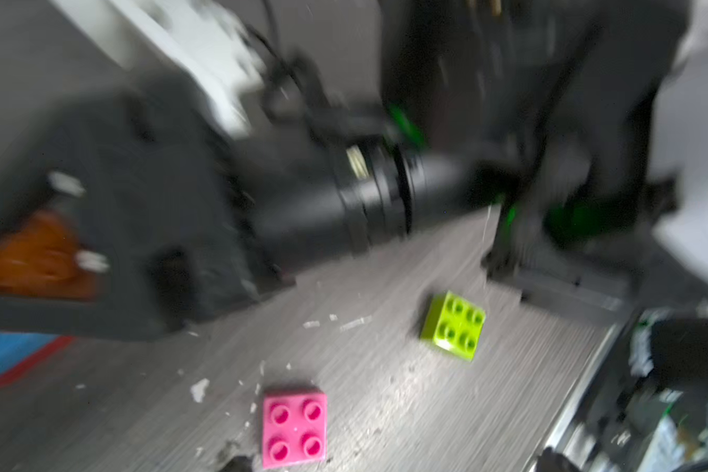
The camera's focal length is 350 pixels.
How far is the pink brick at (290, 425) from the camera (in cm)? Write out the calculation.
Physical size ≈ 3.2 cm
Edge pixels: (262, 425), (326, 425)
Size in the image = 326 - 262 = 64 px
Distance = focal length × physical size / size in the image = 350 × 3.2 / 64 = 17.5 cm
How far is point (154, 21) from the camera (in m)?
0.129
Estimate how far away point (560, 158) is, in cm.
10.6
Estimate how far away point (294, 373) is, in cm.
20.2
